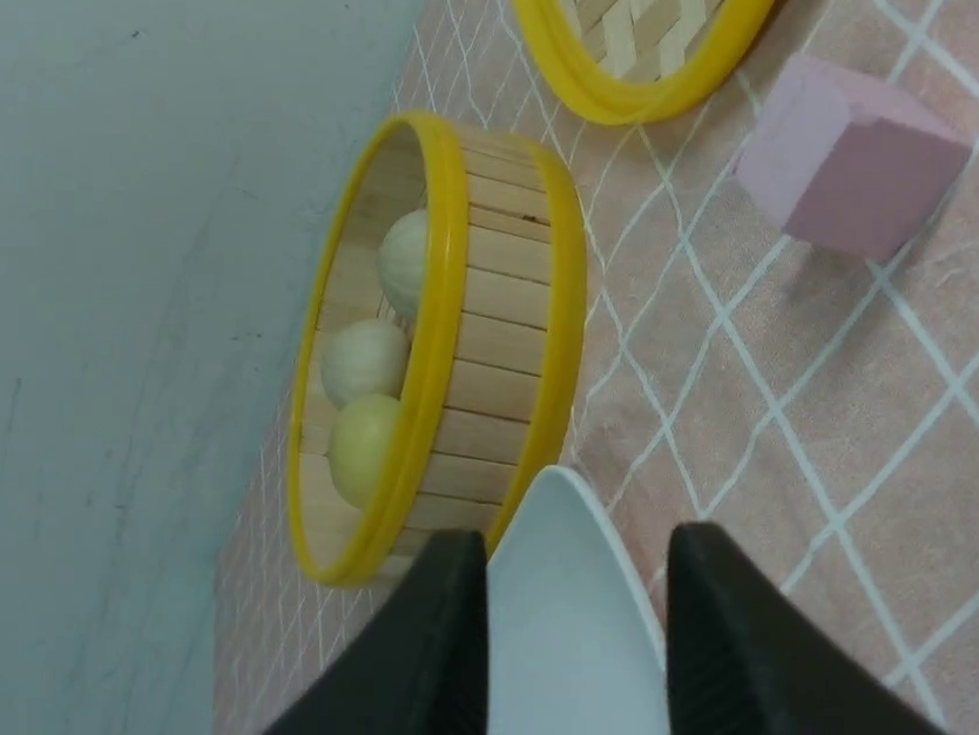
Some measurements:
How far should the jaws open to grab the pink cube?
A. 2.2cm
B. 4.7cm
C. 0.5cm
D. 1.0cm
B
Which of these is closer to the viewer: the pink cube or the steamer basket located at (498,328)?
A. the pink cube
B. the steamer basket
A
